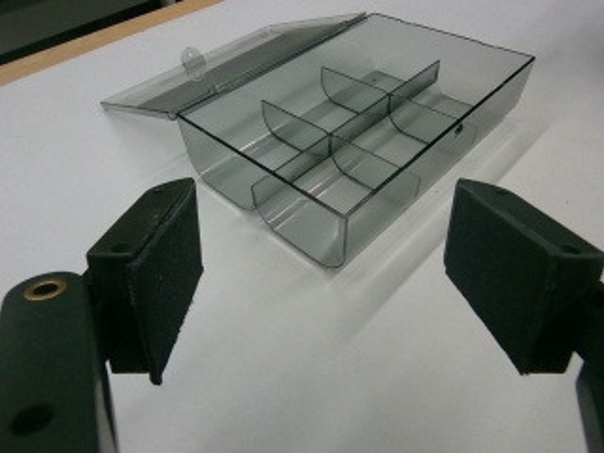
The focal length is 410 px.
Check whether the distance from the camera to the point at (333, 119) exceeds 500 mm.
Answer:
No
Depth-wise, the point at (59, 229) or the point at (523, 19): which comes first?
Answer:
The point at (59, 229)
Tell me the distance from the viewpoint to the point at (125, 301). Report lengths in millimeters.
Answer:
Around 72 mm
